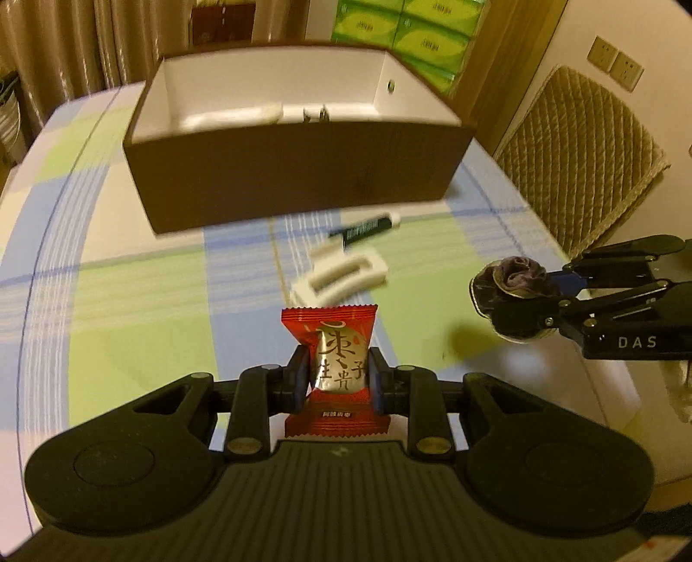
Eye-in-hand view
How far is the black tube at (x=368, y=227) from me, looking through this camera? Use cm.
32.6 centimetres.

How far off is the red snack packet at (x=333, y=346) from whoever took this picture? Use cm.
13.4 centimetres.

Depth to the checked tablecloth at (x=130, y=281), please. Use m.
0.257 metres.

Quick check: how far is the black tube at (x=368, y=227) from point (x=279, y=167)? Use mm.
111 millimetres.

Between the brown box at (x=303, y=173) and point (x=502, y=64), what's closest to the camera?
The brown box at (x=303, y=173).

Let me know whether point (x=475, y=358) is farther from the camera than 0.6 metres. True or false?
False.

